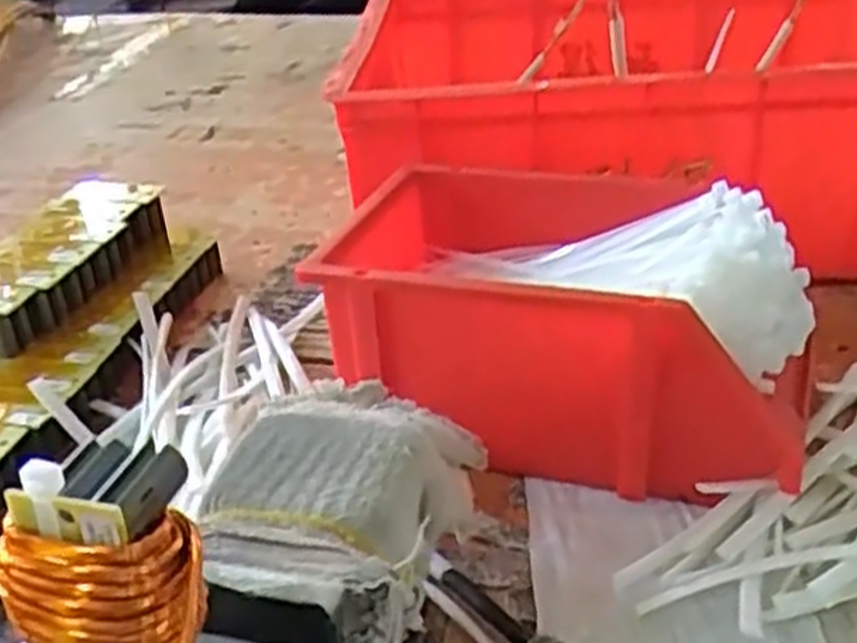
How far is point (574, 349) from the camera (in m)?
0.477
